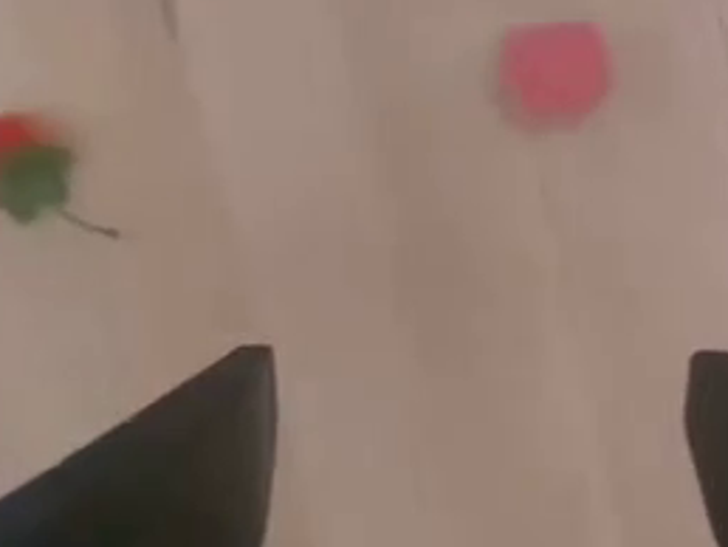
will need to grip the pink berry, how wide is it
A) 1.7 cm B) 3.4 cm
B) 3.4 cm
Estimate the camera's range to the pink berry.
A) 51.0 cm B) 28.0 cm
B) 28.0 cm
